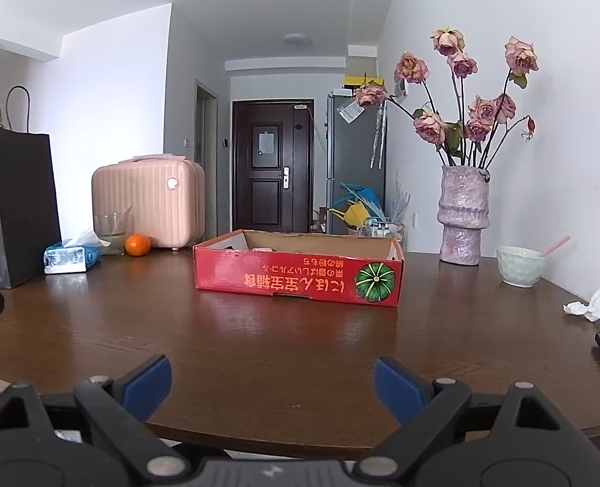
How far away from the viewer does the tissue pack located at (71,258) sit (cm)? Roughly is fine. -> 66cm.
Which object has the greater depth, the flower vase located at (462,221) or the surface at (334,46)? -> The surface at (334,46).
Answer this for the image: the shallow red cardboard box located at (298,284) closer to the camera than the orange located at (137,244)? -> Yes.
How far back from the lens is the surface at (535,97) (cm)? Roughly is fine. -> 75cm.
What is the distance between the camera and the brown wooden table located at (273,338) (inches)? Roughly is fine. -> 16in.
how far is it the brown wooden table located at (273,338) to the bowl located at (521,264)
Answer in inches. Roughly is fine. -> 21in.
